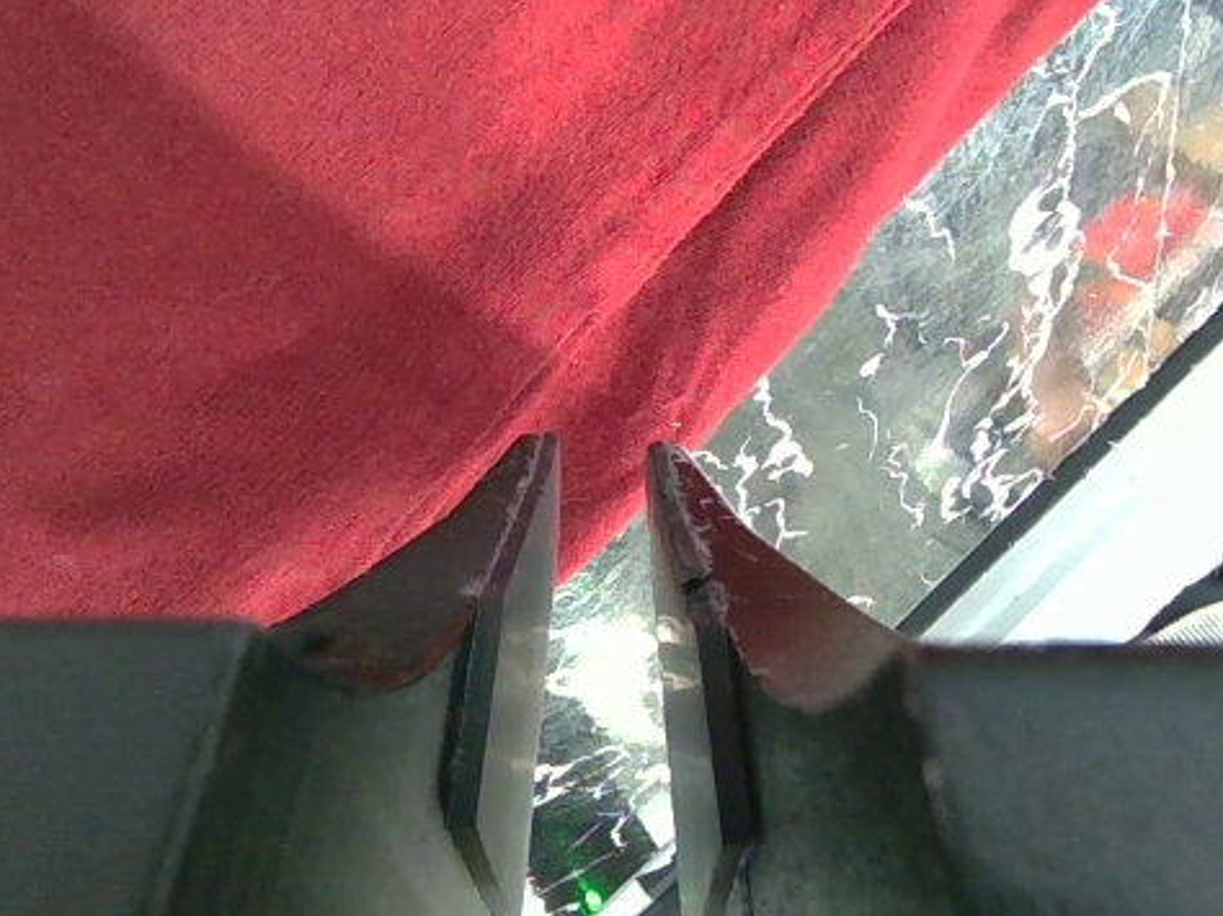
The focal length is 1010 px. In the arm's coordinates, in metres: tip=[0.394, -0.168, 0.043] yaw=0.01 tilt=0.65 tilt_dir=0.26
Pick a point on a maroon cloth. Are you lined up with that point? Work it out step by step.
Maroon cloth: at (313, 104)
Where the gripper would land if lowered straight down: (538, 399)
Gap right in the image ≈ -0.025 m
Gap up in the image ≈ 0.058 m
Image right, in the arm's axes = (cos(yaw), sin(yaw)) = (cos(0.01), sin(0.01)) = (1.000, 0.010)
Image up, in the arm's axes = (-sin(yaw), cos(yaw)) = (-0.010, 1.000)
Move = gap right × image right + gap up × image up = -0.025 × (1.000, 0.010) + 0.058 × (-0.010, 1.000) = (-0.026, 0.058) m
New position = tip + move = (0.394, -0.168) + (-0.026, 0.058) = (0.368, -0.110) m
Length of the move = √((-0.026)² + 0.058²) = 0.064 m
Lined up (within 0.02 m)? 0.064 ≥ 0.02, so no
